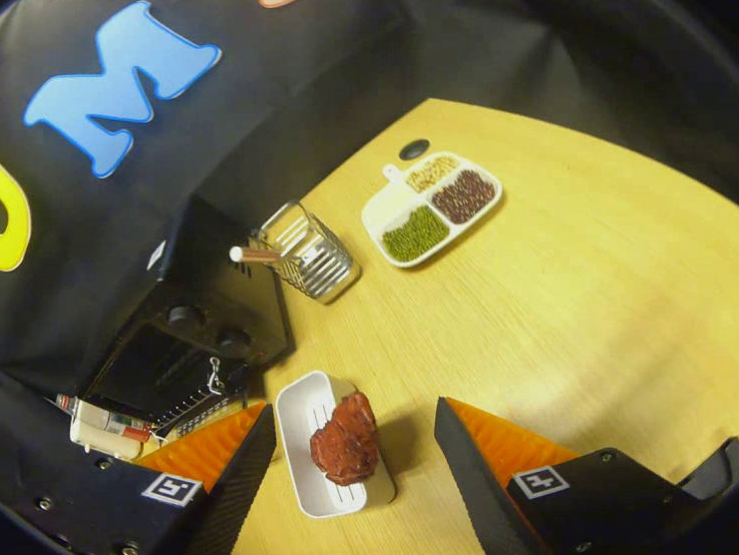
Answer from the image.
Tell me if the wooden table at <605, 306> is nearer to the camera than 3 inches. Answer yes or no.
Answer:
no
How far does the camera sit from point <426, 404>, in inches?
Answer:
Point <426, 404> sits about 9.2 inches away.
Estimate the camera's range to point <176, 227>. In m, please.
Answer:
Roughly 0.321 metres from the viewpoint.
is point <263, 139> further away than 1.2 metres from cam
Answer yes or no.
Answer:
no
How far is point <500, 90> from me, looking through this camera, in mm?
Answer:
Somewhere near 501 millimetres.
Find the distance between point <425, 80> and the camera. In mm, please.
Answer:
Point <425, 80> sits about 496 millimetres away.
